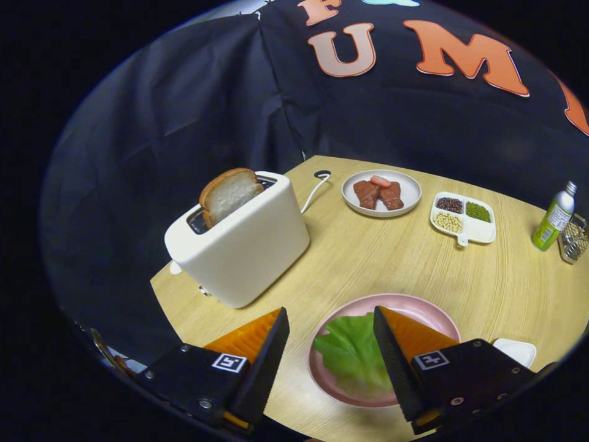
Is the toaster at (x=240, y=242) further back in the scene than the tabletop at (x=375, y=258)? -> no
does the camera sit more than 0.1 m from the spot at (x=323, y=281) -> yes
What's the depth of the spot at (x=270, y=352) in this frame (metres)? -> ~0.086 m
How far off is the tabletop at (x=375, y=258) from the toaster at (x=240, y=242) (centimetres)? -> ~23.6 cm
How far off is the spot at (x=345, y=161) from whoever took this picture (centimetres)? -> ~71.9 cm
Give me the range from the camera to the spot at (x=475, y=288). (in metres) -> ~0.211 m
